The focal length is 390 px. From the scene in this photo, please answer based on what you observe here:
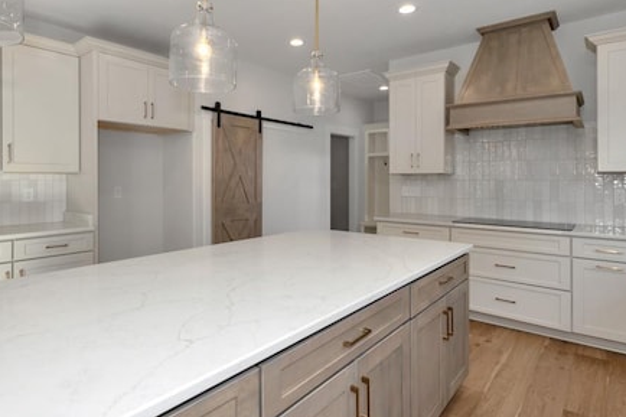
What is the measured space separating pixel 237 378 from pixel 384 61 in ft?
14.1

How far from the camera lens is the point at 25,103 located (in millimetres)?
2903

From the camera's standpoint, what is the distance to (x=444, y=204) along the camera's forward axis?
4.21 metres

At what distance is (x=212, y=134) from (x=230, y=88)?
218 centimetres

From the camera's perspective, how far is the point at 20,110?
2.88 metres

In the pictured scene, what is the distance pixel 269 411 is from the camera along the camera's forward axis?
0.99m

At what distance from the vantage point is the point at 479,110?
3.57 metres

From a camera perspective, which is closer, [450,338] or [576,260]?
[450,338]

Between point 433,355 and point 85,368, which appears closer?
point 85,368

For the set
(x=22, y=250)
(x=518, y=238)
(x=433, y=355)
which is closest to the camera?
(x=433, y=355)

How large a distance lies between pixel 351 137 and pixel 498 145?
2823 mm

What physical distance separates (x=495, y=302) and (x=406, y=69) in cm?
242

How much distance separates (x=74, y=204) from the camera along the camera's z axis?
341cm

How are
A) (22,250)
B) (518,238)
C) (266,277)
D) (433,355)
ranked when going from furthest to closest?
(518,238) > (22,250) > (433,355) > (266,277)

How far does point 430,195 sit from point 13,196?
396 centimetres

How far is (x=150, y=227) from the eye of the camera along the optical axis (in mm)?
4172

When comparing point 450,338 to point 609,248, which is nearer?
point 450,338

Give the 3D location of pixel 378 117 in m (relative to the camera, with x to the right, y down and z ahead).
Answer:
(1.12, -1.59, 6.74)

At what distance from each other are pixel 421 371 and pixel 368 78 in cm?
412

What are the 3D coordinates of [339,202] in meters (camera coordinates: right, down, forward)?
(0.44, -0.12, 6.76)

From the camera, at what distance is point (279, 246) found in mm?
2220

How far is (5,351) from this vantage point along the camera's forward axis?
2.85 feet

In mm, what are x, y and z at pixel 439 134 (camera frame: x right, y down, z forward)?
(1230, -734, 3866)
